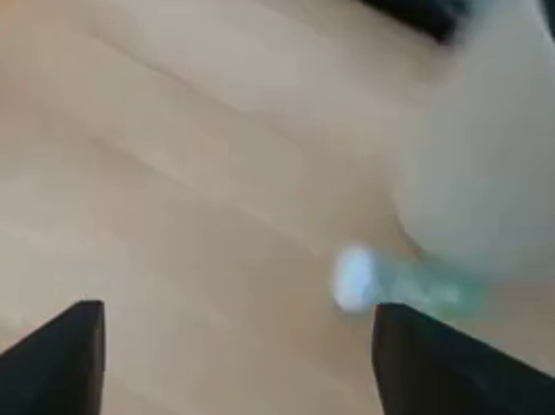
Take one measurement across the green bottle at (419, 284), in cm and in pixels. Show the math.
Real size: about 7.4 cm
Edge pixels: (332, 276), (488, 292)
Apparent size = sqrt((488 - 332)^2 + (292 - 276)^2) = 157 px
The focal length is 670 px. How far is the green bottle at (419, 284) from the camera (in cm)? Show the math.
Depth = focal length * real size / apparent size = 670 * 7.4 / 157 = 31.6 cm
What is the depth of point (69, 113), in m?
0.313
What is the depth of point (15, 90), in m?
0.313
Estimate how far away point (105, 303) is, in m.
0.283
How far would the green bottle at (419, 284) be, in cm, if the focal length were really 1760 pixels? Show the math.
Depth = focal length * real size / apparent size = 1760 * 7.4 / 157 = 83.0 cm
